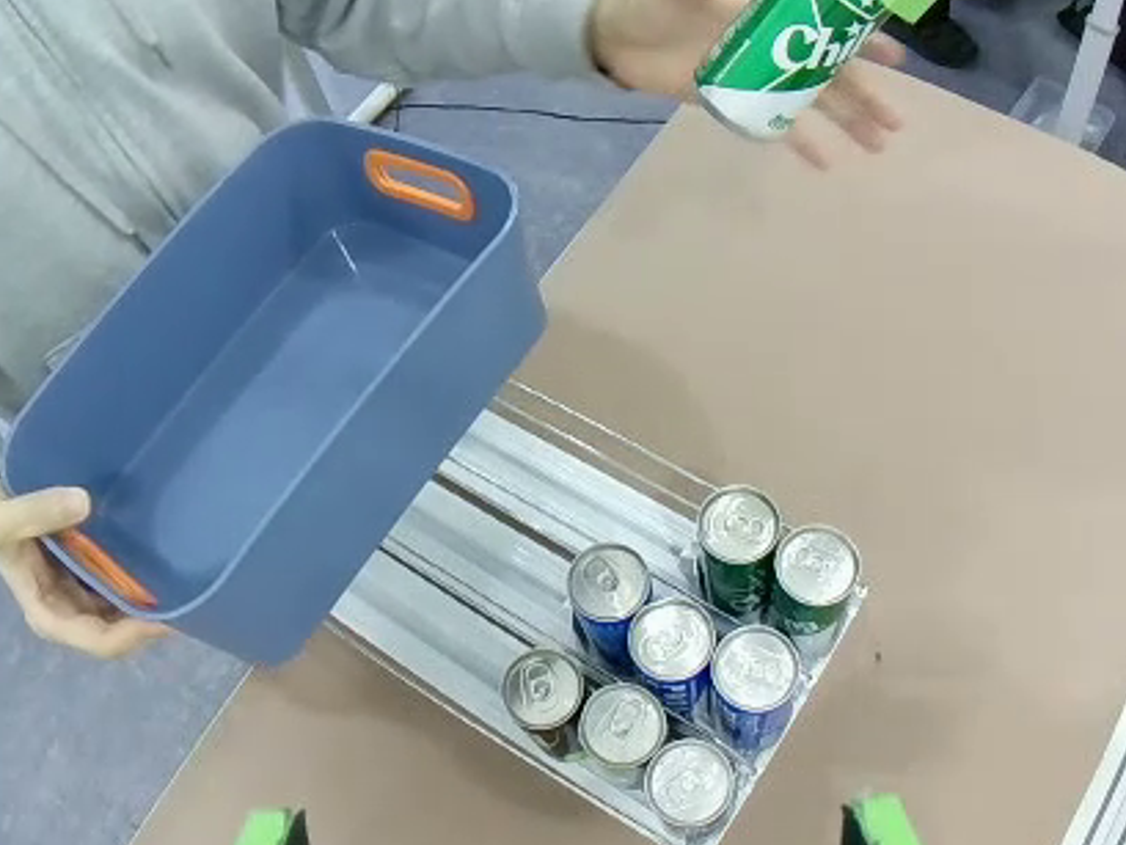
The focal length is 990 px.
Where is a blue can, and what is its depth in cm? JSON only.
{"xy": [609, 576], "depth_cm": 60.0}
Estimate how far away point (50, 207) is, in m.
0.554
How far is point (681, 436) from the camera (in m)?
0.786
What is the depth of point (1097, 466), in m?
0.731
